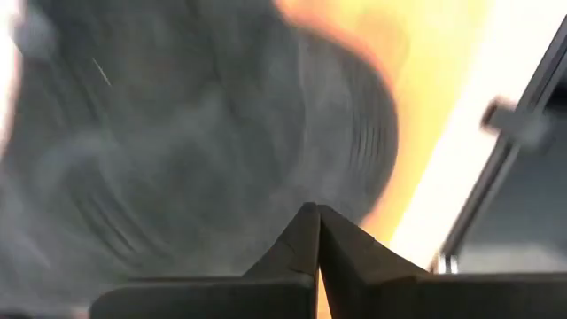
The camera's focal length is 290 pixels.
<question>Camera-to-spot at pixel column 9, row 181 range? Give it in cm. Use a full sentence.</question>
<answer>The distance between the camera and the spot at pixel column 9, row 181 comes out to 22.3 centimetres.</answer>
<question>What's the distance to the spot at pixel column 290, row 157 from the camera position? Give it in cm. Use a full sentence.</question>
<answer>The camera is separated from the spot at pixel column 290, row 157 by 22.8 centimetres.</answer>
<question>Taking depth into account, what's the distance between the spot at pixel column 422, row 282 and the spot at pixel column 290, row 157? Give it in cm. Use a full sentence.</question>
<answer>The spot at pixel column 290, row 157 lies at a distance from the spot at pixel column 422, row 282 of about 19.4 centimetres.</answer>
<question>In this picture, how far from the camera is the spot at pixel column 469, row 90? Give it in cm. Use a full sentence.</question>
<answer>Seen from the camera, the spot at pixel column 469, row 90 lies at a depth of 21.2 centimetres.</answer>
<question>Which is nearest the camera out of the spot at pixel column 462, row 122 and the spot at pixel column 422, row 282? Use a full sentence.</question>
<answer>Between the spot at pixel column 462, row 122 and the spot at pixel column 422, row 282, the one more in the foreground is the spot at pixel column 422, row 282.</answer>
<question>Please give distance of the spot at pixel column 547, row 190 from the spot at pixel column 9, row 181. Give it in cm. Use a full sentence.</question>
<answer>The estimated distance from the spot at pixel column 9, row 181 to the spot at pixel column 547, row 190 is 43.7 centimetres.</answer>
<question>Please verify whether the lens is less than 46 centimetres from the spot at pixel column 82, row 117.</question>
<answer>Yep.</answer>
